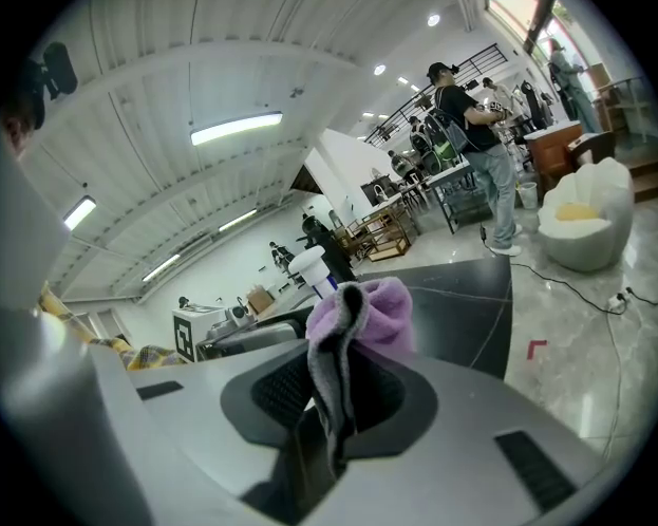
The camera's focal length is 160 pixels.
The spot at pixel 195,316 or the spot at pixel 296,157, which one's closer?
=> The spot at pixel 195,316
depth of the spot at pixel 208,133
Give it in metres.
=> 1.22 meters
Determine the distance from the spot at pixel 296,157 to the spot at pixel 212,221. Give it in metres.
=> 2.66 meters
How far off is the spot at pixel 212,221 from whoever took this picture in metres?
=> 3.55 meters
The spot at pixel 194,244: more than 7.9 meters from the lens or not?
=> No
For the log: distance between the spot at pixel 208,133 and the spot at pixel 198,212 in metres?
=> 2.43 meters
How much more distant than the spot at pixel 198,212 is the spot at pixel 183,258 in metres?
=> 0.88 meters
